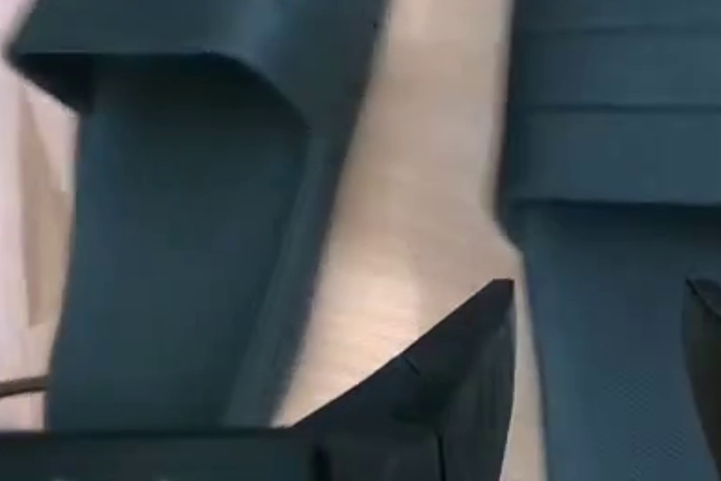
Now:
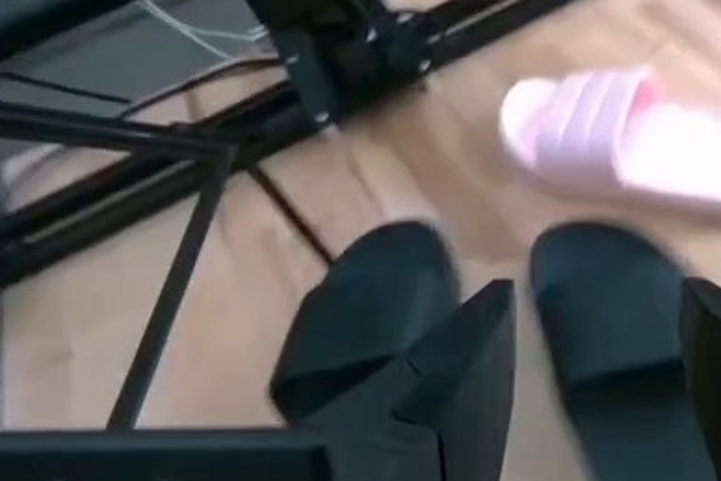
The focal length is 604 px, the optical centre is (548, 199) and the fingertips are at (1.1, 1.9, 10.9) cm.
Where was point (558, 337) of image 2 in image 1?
[524, 89]
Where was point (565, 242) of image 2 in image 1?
out of view
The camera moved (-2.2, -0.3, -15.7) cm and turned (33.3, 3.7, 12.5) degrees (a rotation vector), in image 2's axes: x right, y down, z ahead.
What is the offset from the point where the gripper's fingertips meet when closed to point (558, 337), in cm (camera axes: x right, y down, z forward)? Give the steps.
Same point in image 1: (524, 89)
Lens distortion: small
With the camera's turn undone = (524, 89) rotated by (-33.3, -3.7, -12.5) degrees = (497, 466)
Disparity in y = 466 - 337 = 129 px
Pixels from centre = 466 - 199 = 267 px
Depth = (focal length * move down - pixels from centre * move ahead) / disparity = (604 * (-0.3) - 267 * (-15.7)) / 129 = (-181.2 - (-4191.9)) / 129 = 4010.7 / 129 = 31.1 cm
Right of the camera = (x - centre x) * depth / focal length = (558 - 548) * 31.1 / 604 = 0.5 cm
Down from the camera = (y - centre y) * depth / focal length = (337 - 199) * 31.1 / 604 = 7.1 cm
Offset = (right, down, depth) - fingertips = (0.5, 7.1, 31.1) - (1.1, 1.9, 10.9) = (-0.6, 5.2, 20.2) cm
Between the fingers? no
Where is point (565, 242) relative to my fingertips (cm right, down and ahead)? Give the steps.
Same point in image 1: out of view, so can't triangulate
Depth by eye ≈ 34.6 cm
Right of the camera = (x - centre x) * depth / focal length = (565 - 548) * 34.6 / 604 = 1.0 cm
Down from the camera = (y - centre y) * depth / focal length = (242 - 199) * 34.6 / 604 = 2.5 cm
Offset = (right, down, depth) - fingertips = (1.0, 2.5, 34.6) - (1.1, 1.9, 10.9) = (-0.1, 0.6, 23.7) cm
Between the fingers? no
